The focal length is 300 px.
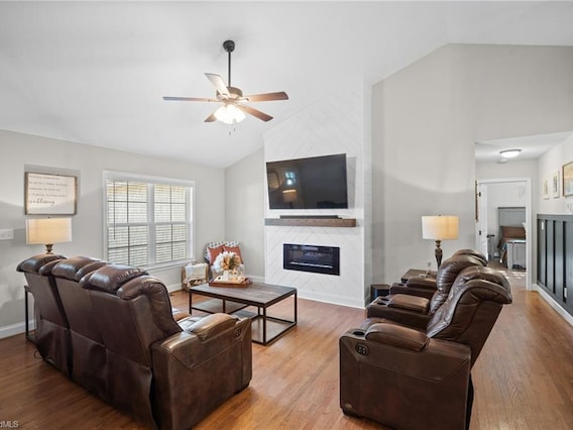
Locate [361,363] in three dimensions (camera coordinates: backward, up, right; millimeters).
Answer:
(-1904, -970, 493)

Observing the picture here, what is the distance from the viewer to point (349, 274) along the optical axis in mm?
4490

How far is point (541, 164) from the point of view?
4.78 metres

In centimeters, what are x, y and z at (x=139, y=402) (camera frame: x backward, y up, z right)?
(-191, -119, -93)

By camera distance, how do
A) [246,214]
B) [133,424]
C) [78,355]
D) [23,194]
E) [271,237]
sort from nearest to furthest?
[133,424], [78,355], [23,194], [271,237], [246,214]

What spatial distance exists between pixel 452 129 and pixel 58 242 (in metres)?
5.43

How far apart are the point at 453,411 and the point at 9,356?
156 inches

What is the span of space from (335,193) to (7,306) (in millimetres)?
4301

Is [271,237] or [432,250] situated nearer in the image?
[432,250]

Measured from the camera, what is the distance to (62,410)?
7.20ft

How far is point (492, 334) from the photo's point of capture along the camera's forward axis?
3.34m

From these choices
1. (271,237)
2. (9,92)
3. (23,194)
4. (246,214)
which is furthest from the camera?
(246,214)

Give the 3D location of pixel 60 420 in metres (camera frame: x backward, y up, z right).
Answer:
(-2.09, -1.40, -1.54)

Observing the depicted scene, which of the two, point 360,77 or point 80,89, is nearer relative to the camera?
point 80,89

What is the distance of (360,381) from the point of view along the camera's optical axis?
1.92 metres

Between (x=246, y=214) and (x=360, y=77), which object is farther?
(x=246, y=214)

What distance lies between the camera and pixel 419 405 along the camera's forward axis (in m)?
1.73

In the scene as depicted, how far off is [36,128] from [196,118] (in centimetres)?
185

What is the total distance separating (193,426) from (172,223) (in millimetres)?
4067

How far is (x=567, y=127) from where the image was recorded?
11.6 feet

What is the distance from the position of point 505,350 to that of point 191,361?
3.09 m

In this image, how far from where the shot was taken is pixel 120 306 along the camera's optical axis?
1.79 meters

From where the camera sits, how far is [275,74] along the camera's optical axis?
3.92m
